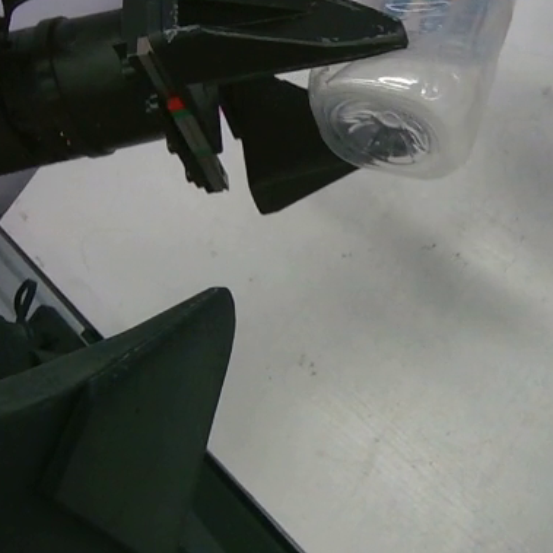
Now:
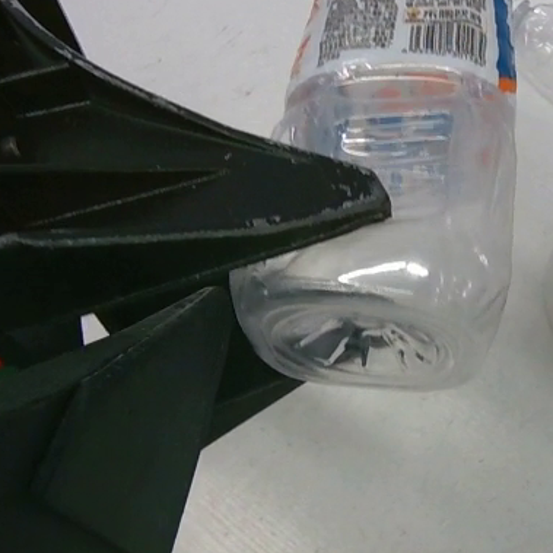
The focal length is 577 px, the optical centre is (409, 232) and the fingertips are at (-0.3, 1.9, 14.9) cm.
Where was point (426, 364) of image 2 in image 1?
[424, 151]
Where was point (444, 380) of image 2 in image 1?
[436, 166]
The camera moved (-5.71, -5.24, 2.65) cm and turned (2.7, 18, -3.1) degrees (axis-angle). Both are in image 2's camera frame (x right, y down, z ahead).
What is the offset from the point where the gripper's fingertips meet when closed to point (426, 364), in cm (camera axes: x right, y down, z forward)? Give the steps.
In image 1: (424, 151)
Lens distortion: small
With the camera's turn undone = (424, 151) rotated by (-2.7, -18, 3.1) degrees = (242, 172)
Shift in y = 172 - 364 = -192 px
Pixels from centre = 172 - 232 = -60 px
Depth = (focal length * move down - pixels from centre * move ahead) / shift = (577 * (-5.24) - (-60) * 2.65) / (-192) = (-3023.48 - (-159)) / (-192) = -2864.48 / (-192) = 14.9 cm
Right of the camera = (x - centre x) * depth / focal length = (426 - 409) * 14.9 / 577 = 0.4 cm
Down from the camera = (y - centre y) * depth / focal length = (364 - 232) * 14.9 / 577 = 3.4 cm
From the fingertips = (right, down, depth) - fingertips = (0.4, 3.4, 14.9) - (-0.3, 1.9, 14.9) = (0.7, 1.5, 0.0) cm
Between the fingers? yes
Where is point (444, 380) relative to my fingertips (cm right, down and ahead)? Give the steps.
In image 1: (436, 166)
Lens distortion: small
With the camera's turn undone = (436, 166) rotated by (-2.7, -18, 3.1) degrees = (254, 188)
Shift in y = 188 - 380 = -192 px
Pixels from centre = 188 - 232 = -44 px
Depth = (focal length * move down - pixels from centre * move ahead) / shift = (577 * (-5.24) - (-44) * 2.65) / (-192) = (-3023.48 - (-116.6)) / (-192) = -2906.88 / (-192) = 15.1 cm
Right of the camera = (x - centre x) * depth / focal length = (444 - 409) * 15.1 / 577 = 0.9 cm
Down from the camera = (y - centre y) * depth / focal length = (380 - 232) * 15.1 / 577 = 3.9 cm
From the fingertips = (right, down, depth) - fingertips = (0.9, 3.9, 15.1) - (-0.3, 1.9, 14.9) = (1.2, 2.0, 0.2) cm
Between the fingers? maybe
